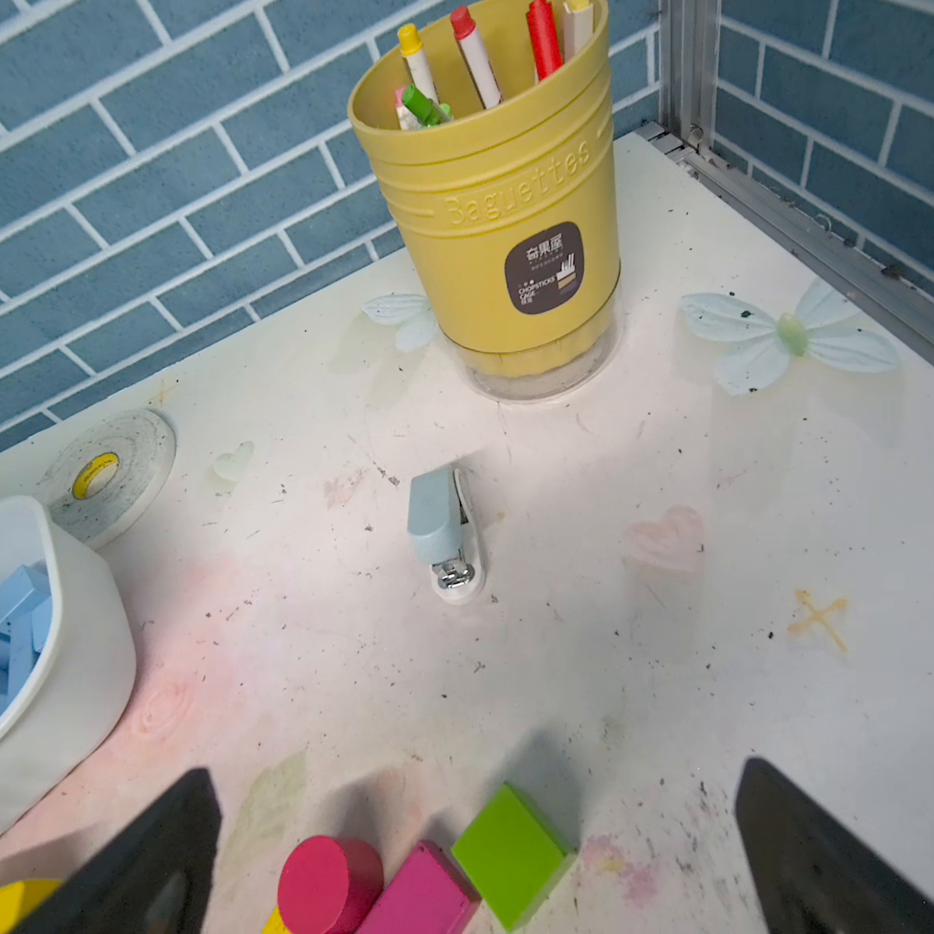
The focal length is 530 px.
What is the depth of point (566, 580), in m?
0.265
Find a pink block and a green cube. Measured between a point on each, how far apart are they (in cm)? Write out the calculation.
Pink block: pixel (329, 890), depth ≈ 19.5 cm
Green cube: pixel (511, 851), depth ≈ 18.5 cm
Gap across the image ≈ 7.0 cm
Depth gap = 19.5 - 18.5 = 1.0 cm
Distance = √(gap across the image² + depth gap²) = √(7.0² + 1.0²) = 7.1 cm
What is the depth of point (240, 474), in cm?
38.1
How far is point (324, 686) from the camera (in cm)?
27.3
